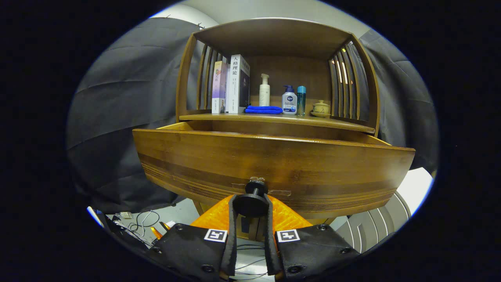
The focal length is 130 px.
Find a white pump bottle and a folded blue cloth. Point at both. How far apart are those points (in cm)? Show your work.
White pump bottle: pixel (264, 91), depth ~ 47.5 cm
Folded blue cloth: pixel (263, 110), depth ~ 44.6 cm
Difference across the image ~ 10.8 cm
Depth difference = 47.5 - 44.6 = 2.9 cm
Total distance = sqrt(difference across the image**2 + depth difference**2) = sqrt(10.8**2 + 2.9**2) = 11.2 cm
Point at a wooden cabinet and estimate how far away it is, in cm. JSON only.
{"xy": [184, 78], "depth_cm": 30.1}
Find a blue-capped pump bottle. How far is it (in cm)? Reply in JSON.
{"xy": [289, 100], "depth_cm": 46.1}
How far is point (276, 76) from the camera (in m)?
0.535
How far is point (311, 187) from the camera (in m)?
0.142
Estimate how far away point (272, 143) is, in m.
0.136
